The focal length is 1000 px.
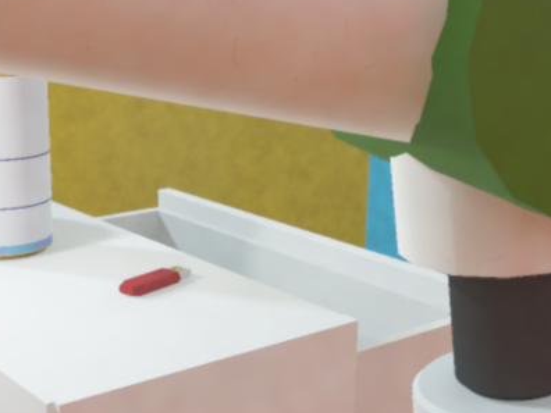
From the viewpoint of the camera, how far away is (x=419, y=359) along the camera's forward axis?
0.609 m

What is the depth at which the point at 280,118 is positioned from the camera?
30.2 centimetres

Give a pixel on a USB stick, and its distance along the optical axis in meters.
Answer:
[153,281], 0.574 meters

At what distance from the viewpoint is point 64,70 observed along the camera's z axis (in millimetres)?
263

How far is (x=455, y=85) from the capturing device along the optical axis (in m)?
0.284

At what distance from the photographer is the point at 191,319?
53.4cm
